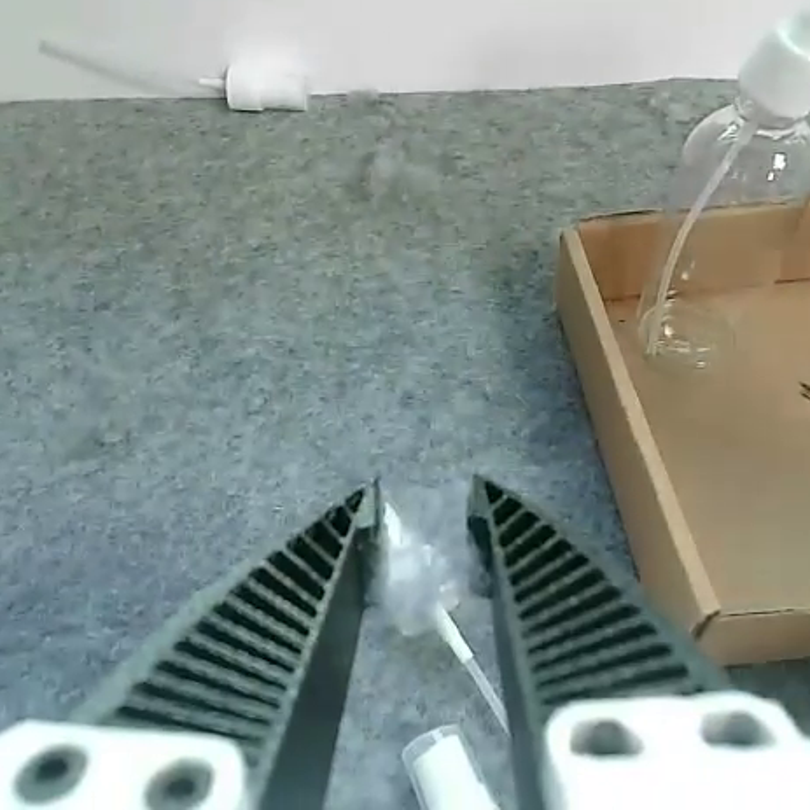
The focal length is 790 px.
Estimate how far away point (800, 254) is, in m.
0.31
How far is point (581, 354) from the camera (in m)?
0.28
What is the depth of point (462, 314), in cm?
32.2
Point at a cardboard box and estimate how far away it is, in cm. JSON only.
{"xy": [802, 425], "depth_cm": 28.2}
